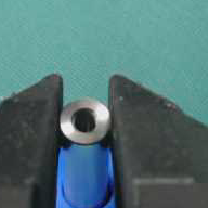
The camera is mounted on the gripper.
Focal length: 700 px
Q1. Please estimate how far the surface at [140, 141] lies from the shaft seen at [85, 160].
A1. 3.7 centimetres

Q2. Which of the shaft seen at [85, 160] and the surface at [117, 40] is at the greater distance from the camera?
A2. The surface at [117, 40]

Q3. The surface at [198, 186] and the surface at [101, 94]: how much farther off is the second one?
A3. 15.6 centimetres

